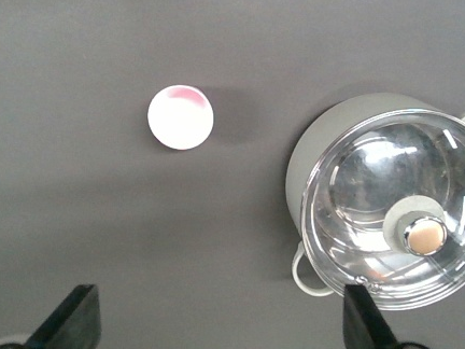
Input: In 'from the camera, the pink cup is on the ___ of the knob', which option is correct, left or right?
A) left
B) right
Output: A
Input: Which of the knob or the pink cup could be photographed in full against the smaller backdrop?
A) the knob
B) the pink cup
Output: A
Input: At the same range, which of the knob or the pink cup would return fewer points to a depth camera?
A) the knob
B) the pink cup
Output: A
Input: After mirroring the image left-to-right, which would appear higher, the pink cup or the knob?
A) the knob
B) the pink cup
Output: B
Input: Say the knob is blown leftward. Does it drift toward the middle or the edge of the image?
A) the middle
B) the edge
Output: A
Input: If you stood in front of the camera looking at it, would the grey pot @ x=324, y=151 be on your left?
A) yes
B) no
Output: A
